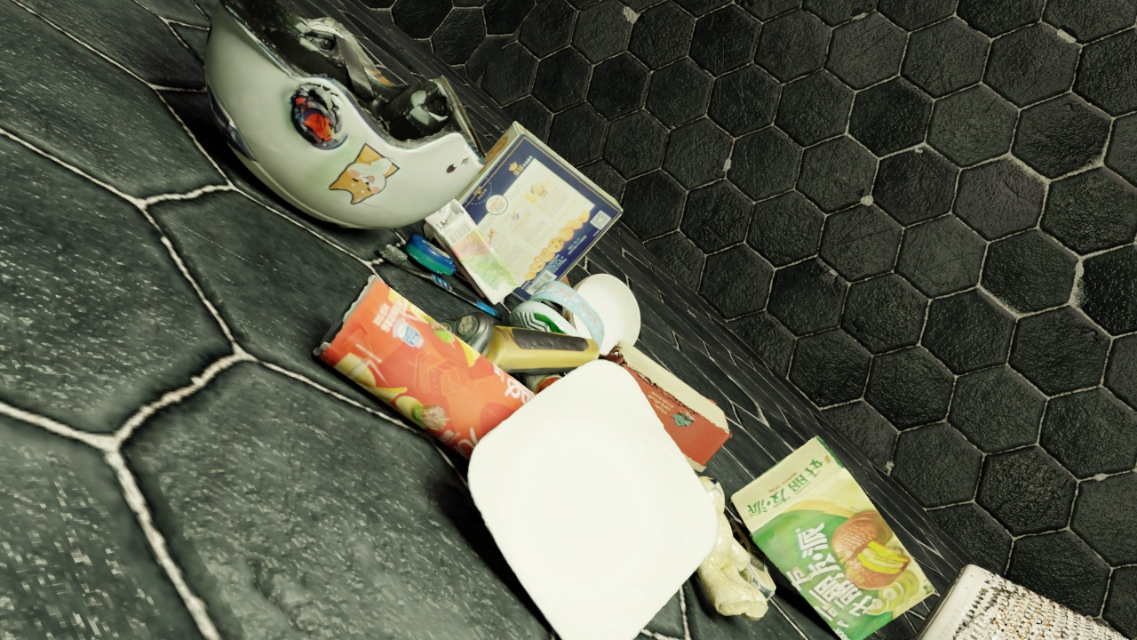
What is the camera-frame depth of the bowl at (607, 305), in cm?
110.7
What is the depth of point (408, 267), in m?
0.872
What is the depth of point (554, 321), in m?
0.875
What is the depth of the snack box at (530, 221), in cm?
103.0
